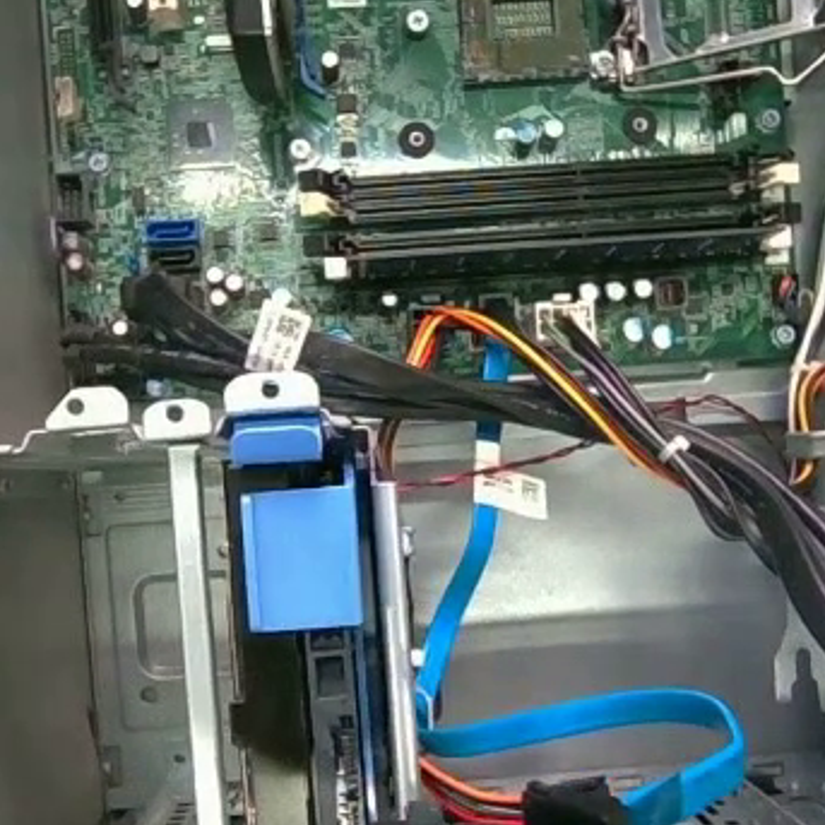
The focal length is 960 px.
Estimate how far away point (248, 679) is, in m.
0.18
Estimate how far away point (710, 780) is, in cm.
18.1
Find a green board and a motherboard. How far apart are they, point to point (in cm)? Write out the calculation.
Green board: at (123, 114), depth: about 31.4 cm
Motherboard: at (359, 116), depth: about 31.7 cm
Offset across the image: about 7.8 cm
Depth offset = 31.7 - 31.4 = 0.3 cm
Straight-line distance = sqrt(offset across the image^2 + depth offset^2) = sqrt(7.8^2 + 0.3^2) = 7.8 cm
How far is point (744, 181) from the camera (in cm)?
31.1
